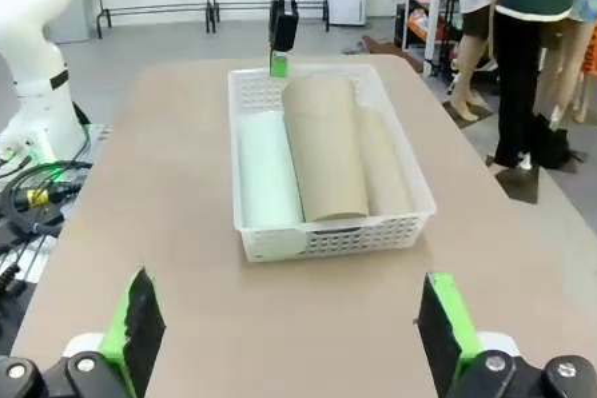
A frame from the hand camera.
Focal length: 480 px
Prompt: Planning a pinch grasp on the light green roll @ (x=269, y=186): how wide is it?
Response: 6.0 cm.

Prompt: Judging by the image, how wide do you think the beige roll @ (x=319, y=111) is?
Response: 7.1 cm.

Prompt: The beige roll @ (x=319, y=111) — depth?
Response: 50.3 cm.

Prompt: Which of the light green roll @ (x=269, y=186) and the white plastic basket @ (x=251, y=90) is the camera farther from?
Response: The white plastic basket.

